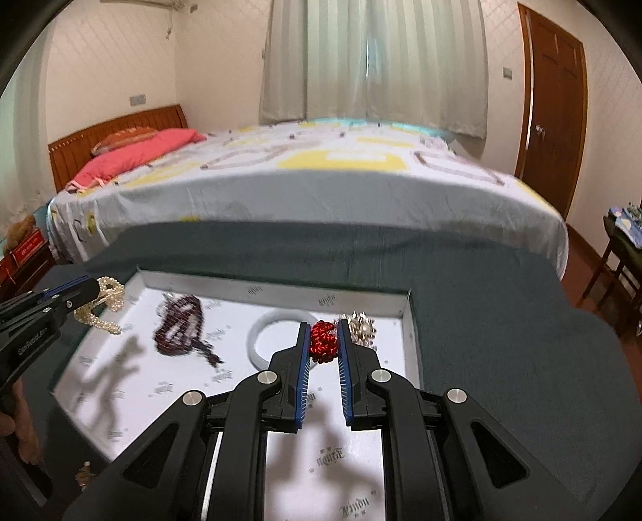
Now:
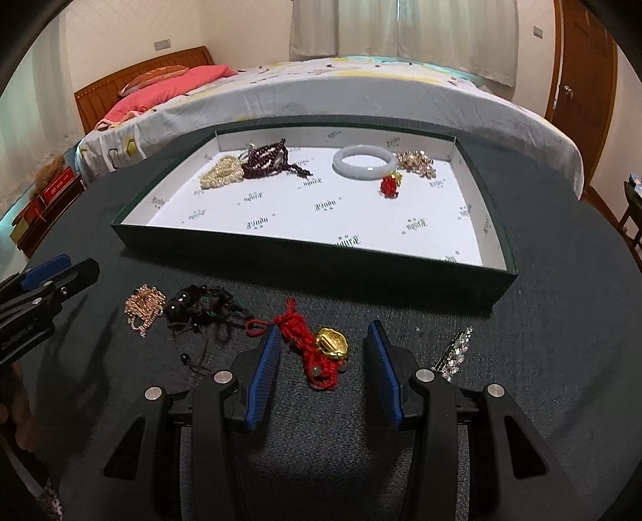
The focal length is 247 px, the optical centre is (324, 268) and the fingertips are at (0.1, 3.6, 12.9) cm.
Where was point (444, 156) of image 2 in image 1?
[395, 312]
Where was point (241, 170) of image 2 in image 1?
[155, 339]
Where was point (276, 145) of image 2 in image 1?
[192, 302]
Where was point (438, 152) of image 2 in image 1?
[386, 308]
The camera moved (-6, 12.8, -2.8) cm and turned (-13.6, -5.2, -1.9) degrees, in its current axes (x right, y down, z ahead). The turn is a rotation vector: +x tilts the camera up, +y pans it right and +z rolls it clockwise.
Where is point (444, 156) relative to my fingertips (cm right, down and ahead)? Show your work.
In image 1: (395, 312)
Lens distortion: too large to triangulate
Depth by eye ≈ 25.3 cm
Right of the camera ≈ 14.8 cm
Down from the camera ≈ -13.7 cm
From the fingertips = (right, down, depth) - fingertips = (14.8, -13.7, 25.3) - (0.1, 3.6, 12.9) = (14.7, -17.3, 12.4) cm
Between the fingers? no
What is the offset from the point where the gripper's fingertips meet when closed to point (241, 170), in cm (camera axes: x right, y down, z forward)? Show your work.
In image 1: (155, 339)
Lens distortion: too large to triangulate
Depth by eye ≈ 25.6 cm
Right of the camera ≈ -9.5 cm
Down from the camera ≈ -11.3 cm
From the fingertips = (right, down, depth) - fingertips = (-9.5, -11.3, 25.6) - (0.1, 3.6, 12.9) = (-9.6, -14.9, 12.7) cm
Between the fingers? no
